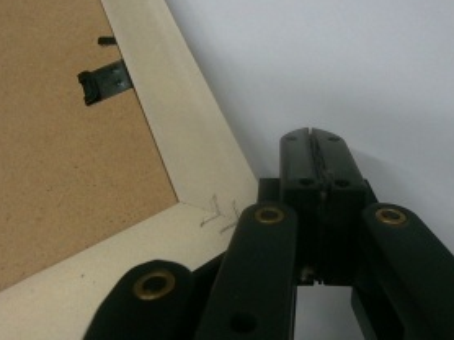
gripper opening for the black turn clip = 1.9cm
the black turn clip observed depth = 15.2cm
